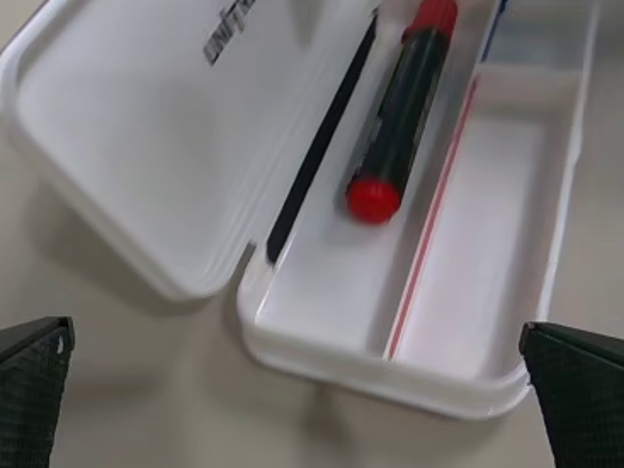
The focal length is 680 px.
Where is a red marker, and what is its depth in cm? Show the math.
Location: (398, 108)
Edge pixels: (382, 100), (427, 116)
Size in the image = √((427 - 382)² + (116 - 100)²) = 48 px
True size ≈ 1.8 cm
Distance = focal length × true size / size in the image = 680 × 1.8 / 48 = 25.5 cm
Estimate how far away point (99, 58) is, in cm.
17.7
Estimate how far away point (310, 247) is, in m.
0.243
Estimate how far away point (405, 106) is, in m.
0.251
